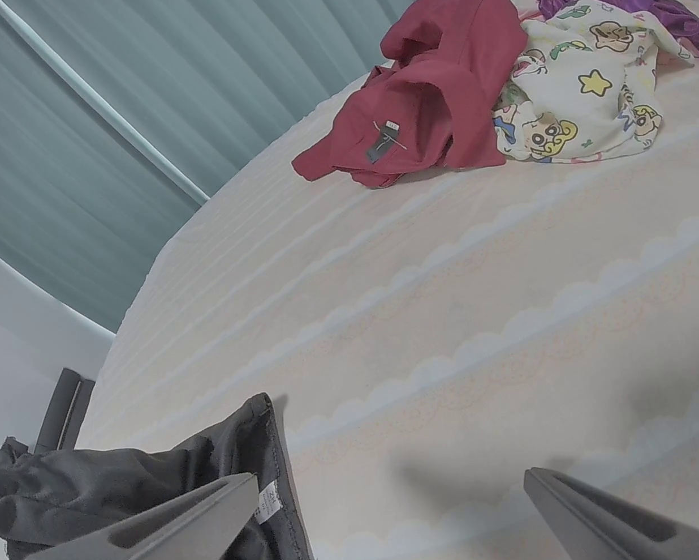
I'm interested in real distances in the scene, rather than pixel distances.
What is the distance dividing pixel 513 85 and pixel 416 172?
122mm

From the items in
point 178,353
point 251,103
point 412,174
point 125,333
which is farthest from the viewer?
point 251,103

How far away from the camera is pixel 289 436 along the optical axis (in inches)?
7.17

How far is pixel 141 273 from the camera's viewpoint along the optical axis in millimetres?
1855

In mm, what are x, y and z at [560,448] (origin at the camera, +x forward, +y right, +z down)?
(89, 86, 66)

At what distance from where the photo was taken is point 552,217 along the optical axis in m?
0.161

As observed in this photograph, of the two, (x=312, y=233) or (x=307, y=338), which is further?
(x=312, y=233)

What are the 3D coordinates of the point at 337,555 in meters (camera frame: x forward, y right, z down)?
(0.112, -0.010, 0.140)

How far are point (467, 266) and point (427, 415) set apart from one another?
0.096 meters

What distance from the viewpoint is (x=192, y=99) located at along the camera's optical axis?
1.266 meters

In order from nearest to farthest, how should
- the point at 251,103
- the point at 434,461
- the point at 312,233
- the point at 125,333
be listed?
1. the point at 434,461
2. the point at 312,233
3. the point at 125,333
4. the point at 251,103

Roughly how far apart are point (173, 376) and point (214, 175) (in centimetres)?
143.7

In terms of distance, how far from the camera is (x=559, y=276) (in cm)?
13.6

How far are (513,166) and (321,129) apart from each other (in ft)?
2.040

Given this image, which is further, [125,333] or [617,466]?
[125,333]

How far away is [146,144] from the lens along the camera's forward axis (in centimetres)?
135.0

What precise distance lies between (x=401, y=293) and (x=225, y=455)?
0.163 meters

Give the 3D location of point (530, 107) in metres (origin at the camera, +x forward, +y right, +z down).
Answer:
(0.192, 0.135, -0.141)

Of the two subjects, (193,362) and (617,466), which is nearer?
(617,466)

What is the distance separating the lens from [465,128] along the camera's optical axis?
0.687 ft

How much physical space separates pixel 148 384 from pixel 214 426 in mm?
311

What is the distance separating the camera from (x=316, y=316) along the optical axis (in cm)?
24.0

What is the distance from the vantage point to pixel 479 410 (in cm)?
12.1
